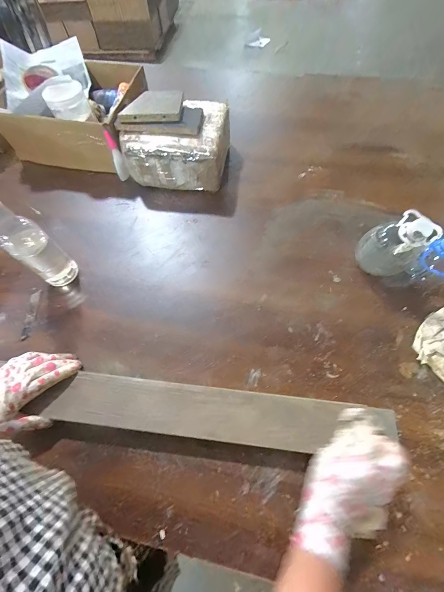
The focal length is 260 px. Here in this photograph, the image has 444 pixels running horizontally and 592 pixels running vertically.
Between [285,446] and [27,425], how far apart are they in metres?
0.379

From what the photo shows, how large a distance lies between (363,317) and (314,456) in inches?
9.92

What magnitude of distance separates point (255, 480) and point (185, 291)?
13.05 inches

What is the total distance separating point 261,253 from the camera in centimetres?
53.5

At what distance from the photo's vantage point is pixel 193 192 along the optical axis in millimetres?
608

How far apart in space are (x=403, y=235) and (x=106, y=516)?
0.605m

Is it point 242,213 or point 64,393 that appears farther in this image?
point 242,213

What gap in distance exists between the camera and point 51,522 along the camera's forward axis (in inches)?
8.00

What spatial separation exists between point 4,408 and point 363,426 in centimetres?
50.2

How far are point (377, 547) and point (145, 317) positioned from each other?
477 mm

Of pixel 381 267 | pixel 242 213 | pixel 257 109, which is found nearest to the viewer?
pixel 381 267

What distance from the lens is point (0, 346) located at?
1.531 ft

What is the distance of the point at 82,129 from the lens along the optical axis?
570 millimetres

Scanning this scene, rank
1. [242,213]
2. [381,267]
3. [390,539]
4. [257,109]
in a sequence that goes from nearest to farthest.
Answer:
[390,539] < [381,267] < [242,213] < [257,109]

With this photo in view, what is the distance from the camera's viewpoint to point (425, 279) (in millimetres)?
483

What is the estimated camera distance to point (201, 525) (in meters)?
0.352

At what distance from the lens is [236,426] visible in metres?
0.377

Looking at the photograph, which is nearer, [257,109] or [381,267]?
[381,267]

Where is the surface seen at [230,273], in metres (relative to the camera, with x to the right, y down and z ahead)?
(0.017, -0.045, 0.515)

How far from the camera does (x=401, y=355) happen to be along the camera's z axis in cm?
43.3

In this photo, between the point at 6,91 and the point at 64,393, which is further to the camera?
the point at 6,91

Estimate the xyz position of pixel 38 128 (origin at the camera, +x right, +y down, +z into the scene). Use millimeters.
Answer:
(-429, -392, 597)

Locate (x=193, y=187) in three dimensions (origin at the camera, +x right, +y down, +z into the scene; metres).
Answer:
(-0.065, -0.254, 0.596)
